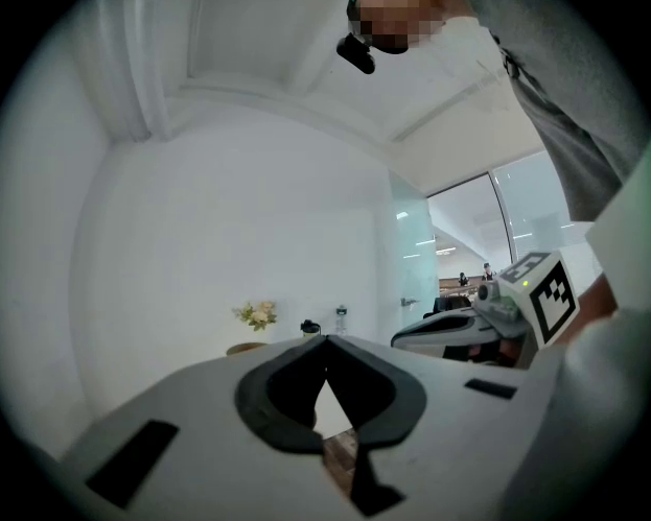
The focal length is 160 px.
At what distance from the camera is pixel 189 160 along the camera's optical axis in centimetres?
69.7

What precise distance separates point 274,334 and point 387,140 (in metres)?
2.40

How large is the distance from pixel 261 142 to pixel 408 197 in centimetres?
162.8

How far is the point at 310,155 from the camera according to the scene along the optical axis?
113.0 cm

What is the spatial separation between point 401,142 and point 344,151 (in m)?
1.28

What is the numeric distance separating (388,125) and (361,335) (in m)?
2.39

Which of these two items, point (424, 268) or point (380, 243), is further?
point (424, 268)

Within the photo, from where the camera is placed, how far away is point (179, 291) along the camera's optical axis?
0.61 meters

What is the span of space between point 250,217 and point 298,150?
0.70 m

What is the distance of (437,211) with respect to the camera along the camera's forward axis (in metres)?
2.16

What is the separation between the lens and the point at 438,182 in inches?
69.33

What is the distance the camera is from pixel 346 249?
1119 mm

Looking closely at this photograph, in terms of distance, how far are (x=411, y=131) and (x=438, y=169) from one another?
25.12 inches

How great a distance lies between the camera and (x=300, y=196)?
1.02m

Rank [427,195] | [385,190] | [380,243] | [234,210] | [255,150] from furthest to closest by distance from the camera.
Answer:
[427,195], [385,190], [380,243], [255,150], [234,210]

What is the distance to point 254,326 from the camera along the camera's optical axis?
27.45 inches

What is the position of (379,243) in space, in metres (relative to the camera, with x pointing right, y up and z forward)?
(0.461, 0.142, 1.295)

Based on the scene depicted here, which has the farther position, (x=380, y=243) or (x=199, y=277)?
(x=380, y=243)

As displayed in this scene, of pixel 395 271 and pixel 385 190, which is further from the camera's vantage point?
pixel 385 190

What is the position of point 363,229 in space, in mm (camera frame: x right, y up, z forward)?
(302, 252, 1232)

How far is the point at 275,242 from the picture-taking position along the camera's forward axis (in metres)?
0.89

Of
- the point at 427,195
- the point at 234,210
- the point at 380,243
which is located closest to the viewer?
the point at 234,210

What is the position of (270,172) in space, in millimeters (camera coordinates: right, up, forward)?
(-371, 591, 944)
